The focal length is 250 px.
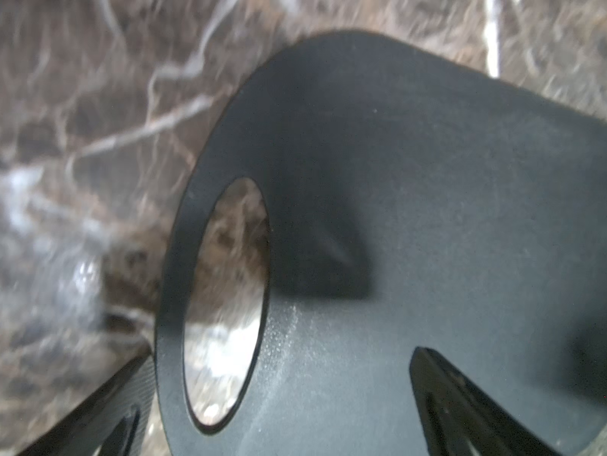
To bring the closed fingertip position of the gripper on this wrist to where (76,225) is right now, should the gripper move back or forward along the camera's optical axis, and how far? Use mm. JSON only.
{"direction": "back", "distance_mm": 22}

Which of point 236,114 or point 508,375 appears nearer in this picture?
point 236,114

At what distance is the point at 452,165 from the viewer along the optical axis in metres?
0.11

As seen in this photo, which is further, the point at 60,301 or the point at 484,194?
the point at 484,194

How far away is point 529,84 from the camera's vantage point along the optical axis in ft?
0.41

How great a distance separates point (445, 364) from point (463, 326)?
5.9 centimetres

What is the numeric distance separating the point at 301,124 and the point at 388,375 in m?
0.11

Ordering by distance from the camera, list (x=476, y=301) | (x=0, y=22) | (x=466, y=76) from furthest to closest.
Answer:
(x=476, y=301), (x=466, y=76), (x=0, y=22)

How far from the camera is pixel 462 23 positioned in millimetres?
106

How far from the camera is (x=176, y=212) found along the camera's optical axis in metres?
0.08

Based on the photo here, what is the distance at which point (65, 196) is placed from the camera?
0.233 feet

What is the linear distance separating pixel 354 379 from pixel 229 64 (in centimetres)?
12.9

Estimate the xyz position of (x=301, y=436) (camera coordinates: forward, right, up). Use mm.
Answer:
(117, -2, -87)

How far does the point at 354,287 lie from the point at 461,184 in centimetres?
6.2

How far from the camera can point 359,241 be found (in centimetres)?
10.6

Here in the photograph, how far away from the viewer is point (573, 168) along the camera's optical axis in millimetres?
138

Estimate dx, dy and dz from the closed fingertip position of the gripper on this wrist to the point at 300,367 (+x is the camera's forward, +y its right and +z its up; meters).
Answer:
(0.013, 0.008, -0.006)

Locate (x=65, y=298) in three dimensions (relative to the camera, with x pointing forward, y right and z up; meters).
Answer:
(0.077, -0.079, -0.022)

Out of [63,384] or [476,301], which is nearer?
[63,384]

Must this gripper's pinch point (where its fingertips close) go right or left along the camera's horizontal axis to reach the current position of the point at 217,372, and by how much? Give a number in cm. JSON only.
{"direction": "left", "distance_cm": 2.5}

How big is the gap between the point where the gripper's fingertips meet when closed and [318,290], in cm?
3.1

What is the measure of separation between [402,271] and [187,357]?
0.310 feet

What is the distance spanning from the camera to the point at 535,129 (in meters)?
0.12

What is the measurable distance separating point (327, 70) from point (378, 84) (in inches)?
0.79

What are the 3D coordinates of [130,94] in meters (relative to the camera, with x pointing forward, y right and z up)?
(0.072, -0.053, 0.038)

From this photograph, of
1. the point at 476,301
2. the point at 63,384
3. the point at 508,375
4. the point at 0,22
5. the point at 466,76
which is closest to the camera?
the point at 0,22

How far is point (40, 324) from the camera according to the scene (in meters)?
0.08
